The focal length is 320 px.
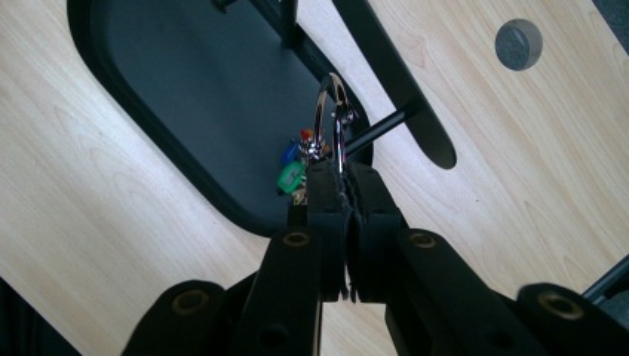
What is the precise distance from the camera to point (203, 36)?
293mm

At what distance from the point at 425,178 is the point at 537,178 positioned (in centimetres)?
12.3

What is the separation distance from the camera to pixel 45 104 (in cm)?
28.6

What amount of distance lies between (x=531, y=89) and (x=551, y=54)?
0.040m

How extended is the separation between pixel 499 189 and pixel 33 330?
1.605 ft

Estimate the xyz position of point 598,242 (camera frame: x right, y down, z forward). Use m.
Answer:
(0.308, 0.070, 0.346)

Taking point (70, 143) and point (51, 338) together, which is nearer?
point (70, 143)

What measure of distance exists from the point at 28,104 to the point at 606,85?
0.559m

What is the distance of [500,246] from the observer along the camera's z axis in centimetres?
33.4

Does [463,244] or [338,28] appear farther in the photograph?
[463,244]

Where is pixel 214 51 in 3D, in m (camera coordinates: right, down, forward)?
(-0.091, -0.116, 0.294)

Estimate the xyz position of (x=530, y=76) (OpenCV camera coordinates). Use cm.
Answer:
(22.0, -10.3, 32.5)

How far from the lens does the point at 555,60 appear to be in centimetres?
32.6

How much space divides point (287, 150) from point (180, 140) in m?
0.099

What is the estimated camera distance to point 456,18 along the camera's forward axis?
0.313m

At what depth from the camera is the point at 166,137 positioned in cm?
29.5

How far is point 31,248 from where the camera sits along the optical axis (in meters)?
0.293

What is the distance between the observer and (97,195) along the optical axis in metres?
0.295

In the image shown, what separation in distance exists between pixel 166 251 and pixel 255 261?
0.084m

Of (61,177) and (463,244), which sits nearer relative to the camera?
(61,177)

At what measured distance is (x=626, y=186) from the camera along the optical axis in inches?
13.52
